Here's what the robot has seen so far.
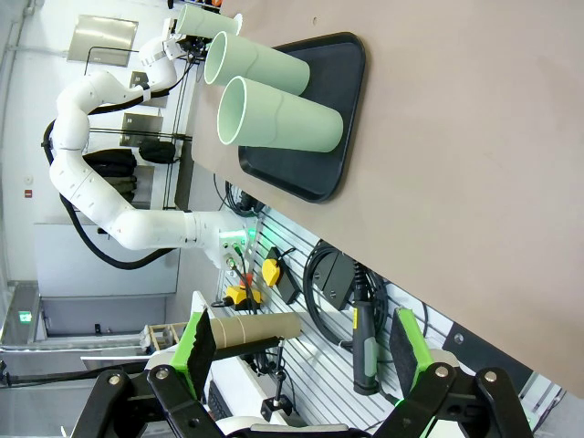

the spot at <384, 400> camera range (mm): 555
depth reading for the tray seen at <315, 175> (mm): 508
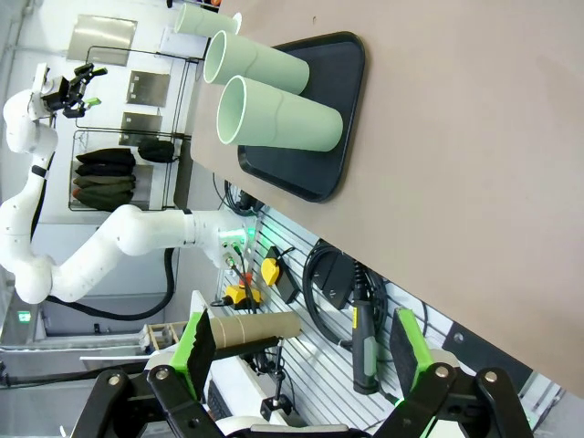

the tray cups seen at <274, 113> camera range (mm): 379
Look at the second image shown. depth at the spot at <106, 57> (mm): 3242
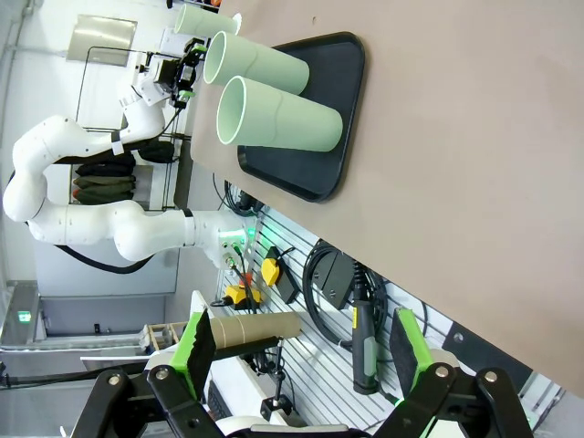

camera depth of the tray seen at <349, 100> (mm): 440
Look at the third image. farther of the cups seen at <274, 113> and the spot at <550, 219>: cups seen at <274, 113>
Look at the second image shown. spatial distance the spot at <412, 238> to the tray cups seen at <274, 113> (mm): 217
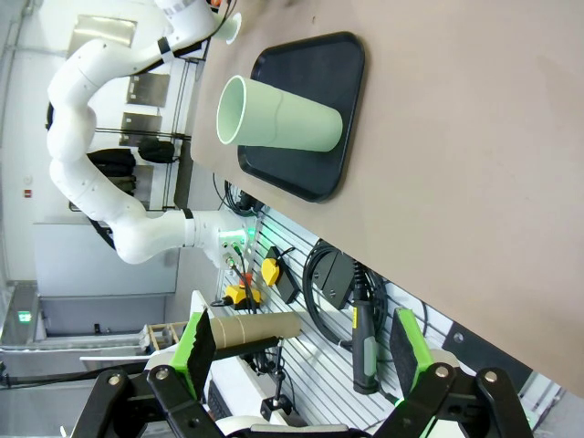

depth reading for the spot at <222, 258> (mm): 975
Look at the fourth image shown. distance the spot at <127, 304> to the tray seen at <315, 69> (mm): 4770
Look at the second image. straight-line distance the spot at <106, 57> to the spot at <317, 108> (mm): 4141
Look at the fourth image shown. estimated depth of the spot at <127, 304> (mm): 4348
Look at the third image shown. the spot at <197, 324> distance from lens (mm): 127
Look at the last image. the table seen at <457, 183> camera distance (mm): 312
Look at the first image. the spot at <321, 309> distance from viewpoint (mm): 722
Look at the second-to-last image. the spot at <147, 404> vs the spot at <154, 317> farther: spot at <154, 317>
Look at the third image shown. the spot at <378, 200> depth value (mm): 403
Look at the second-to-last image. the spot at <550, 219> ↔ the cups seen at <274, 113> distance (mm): 318
